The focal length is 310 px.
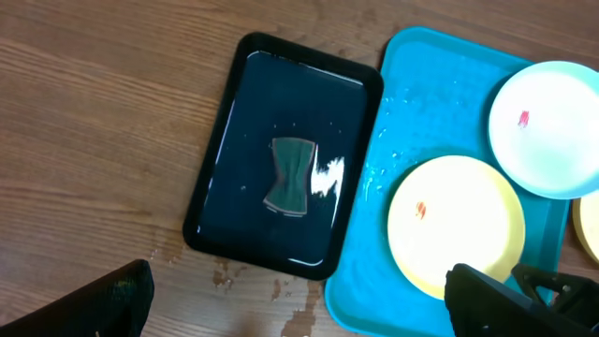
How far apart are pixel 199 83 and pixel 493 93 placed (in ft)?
1.33

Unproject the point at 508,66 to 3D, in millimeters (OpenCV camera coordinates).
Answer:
(297, -146, 430)

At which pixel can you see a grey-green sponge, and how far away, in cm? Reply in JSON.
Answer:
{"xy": [290, 176], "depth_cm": 39.2}

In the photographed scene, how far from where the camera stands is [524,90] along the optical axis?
0.42 m

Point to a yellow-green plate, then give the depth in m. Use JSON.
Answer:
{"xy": [456, 223], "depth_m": 0.409}

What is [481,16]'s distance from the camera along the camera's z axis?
43.7 centimetres

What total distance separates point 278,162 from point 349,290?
7.48 inches

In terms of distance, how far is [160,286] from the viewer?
374 mm

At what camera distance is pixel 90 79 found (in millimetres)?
380

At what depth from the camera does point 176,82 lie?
0.39m

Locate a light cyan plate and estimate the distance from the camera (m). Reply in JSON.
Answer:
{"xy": [547, 126], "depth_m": 0.428}

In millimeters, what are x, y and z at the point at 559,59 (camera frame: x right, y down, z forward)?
(382, -163, 444)

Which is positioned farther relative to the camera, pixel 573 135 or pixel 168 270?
pixel 573 135

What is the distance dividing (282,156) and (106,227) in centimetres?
23.4

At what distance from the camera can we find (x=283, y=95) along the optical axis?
1.303 ft

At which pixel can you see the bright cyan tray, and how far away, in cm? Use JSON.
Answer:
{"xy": [425, 111], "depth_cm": 41.8}

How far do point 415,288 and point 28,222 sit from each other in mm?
492

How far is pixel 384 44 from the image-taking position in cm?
42.0

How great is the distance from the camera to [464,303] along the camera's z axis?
0.283 ft
